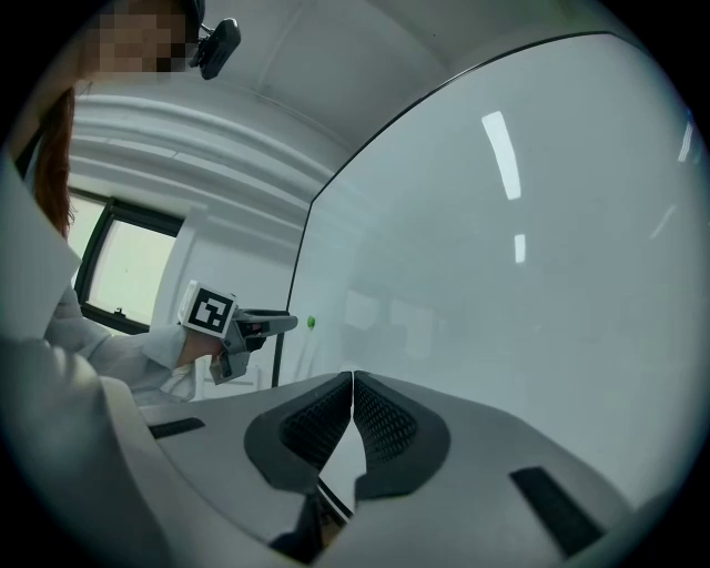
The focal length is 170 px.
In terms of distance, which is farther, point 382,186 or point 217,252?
point 217,252

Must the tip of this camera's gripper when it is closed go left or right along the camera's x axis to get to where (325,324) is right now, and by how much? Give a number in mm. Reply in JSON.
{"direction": "left", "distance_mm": 54}

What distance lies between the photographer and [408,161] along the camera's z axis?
261 mm

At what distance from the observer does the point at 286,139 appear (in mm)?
1180

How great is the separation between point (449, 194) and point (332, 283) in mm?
272

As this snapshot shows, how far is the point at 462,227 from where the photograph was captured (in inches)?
6.46

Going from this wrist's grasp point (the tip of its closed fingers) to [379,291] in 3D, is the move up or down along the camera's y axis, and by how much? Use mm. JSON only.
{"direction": "up", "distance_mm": 49}

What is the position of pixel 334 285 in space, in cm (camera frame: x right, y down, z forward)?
(-4.3, -0.6, 35.3)

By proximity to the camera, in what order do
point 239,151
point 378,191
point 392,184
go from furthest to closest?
point 239,151 → point 378,191 → point 392,184

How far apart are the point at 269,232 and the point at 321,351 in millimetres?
1137

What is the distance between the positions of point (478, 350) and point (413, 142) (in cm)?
37.3

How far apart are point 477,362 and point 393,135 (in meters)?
0.492

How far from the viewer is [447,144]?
0.196 m

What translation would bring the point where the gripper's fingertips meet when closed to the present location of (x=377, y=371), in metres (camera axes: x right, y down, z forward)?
(0.037, 0.056, 0.102)

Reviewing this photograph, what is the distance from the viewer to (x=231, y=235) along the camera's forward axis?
3.222 feet

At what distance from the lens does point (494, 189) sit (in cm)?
13.7

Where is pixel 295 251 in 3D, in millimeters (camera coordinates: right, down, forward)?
(-467, -294, 1266)

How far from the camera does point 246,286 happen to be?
103.0cm

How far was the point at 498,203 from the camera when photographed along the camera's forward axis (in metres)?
0.133

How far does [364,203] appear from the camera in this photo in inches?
13.52

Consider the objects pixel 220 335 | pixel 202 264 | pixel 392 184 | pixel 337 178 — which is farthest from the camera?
pixel 202 264

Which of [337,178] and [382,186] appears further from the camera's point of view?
[337,178]

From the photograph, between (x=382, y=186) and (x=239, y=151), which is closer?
(x=382, y=186)

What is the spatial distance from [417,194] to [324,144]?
1924 millimetres

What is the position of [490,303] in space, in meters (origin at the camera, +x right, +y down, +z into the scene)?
(0.123, 0.013, 0.127)

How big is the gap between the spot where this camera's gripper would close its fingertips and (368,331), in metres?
0.139

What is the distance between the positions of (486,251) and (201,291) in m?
0.347
